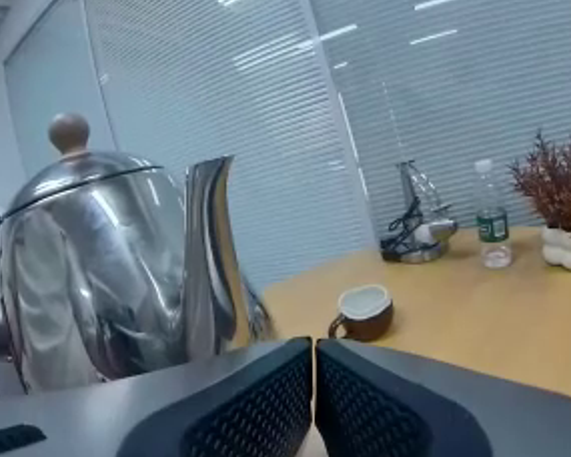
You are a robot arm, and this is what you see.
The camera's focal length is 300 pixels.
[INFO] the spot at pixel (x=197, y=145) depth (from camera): 118.2 cm
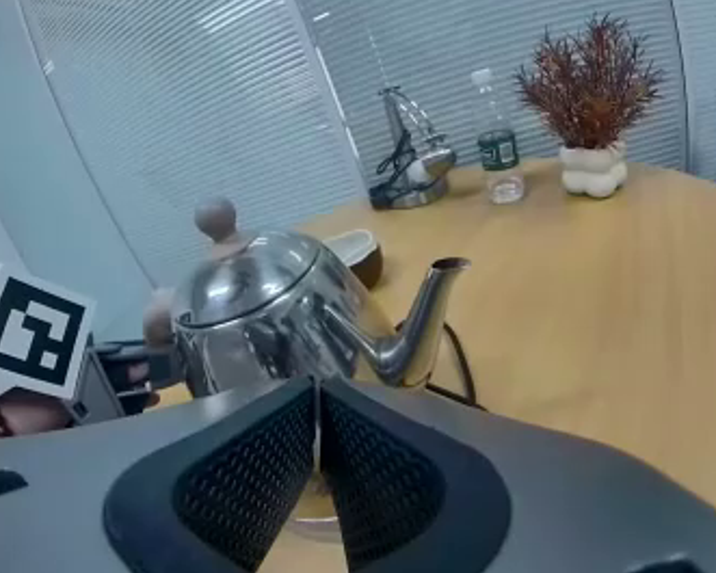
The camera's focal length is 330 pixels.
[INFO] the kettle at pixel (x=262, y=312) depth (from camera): 15.7 cm
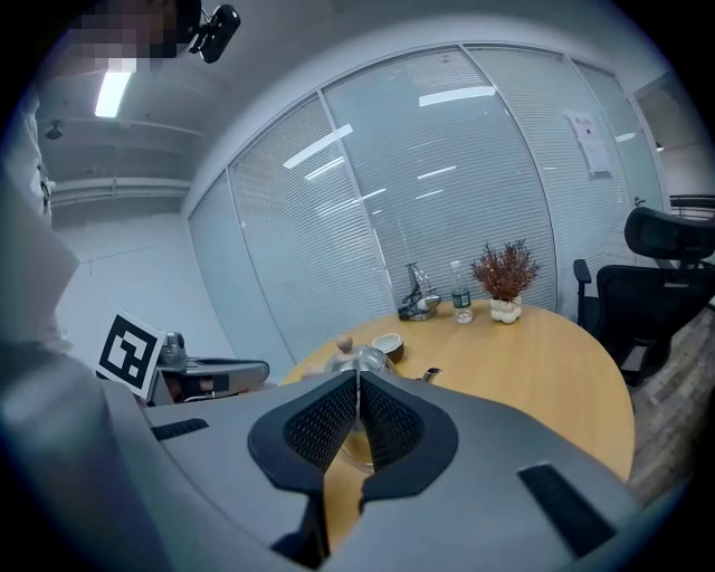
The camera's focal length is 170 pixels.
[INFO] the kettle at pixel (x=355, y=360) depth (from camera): 22.0 cm
